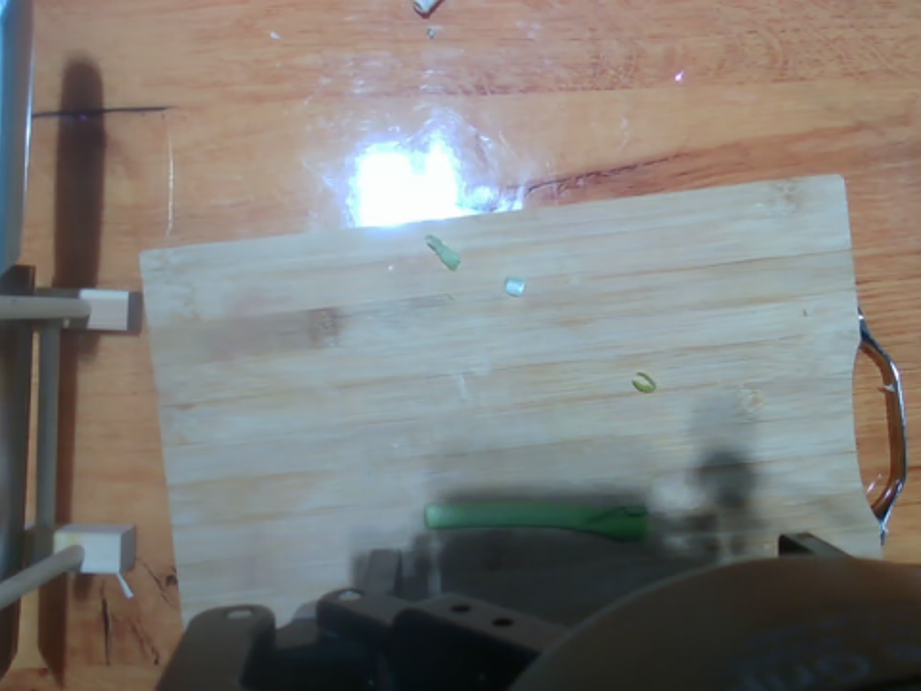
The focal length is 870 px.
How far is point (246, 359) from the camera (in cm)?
41.0
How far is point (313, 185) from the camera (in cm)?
42.5
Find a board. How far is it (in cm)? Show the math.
Position in the image: (380, 390)
Opposite edges: (166, 456), (850, 379)
Size in the image = sqrt((850 - 166)**2 + (456 - 379)**2) = 688 px
Physical size ~ 32.4 cm
Depth = focal length * physical size / size in the image = 870 * 32.4 / 688 = 41.0 cm
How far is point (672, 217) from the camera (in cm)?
40.7
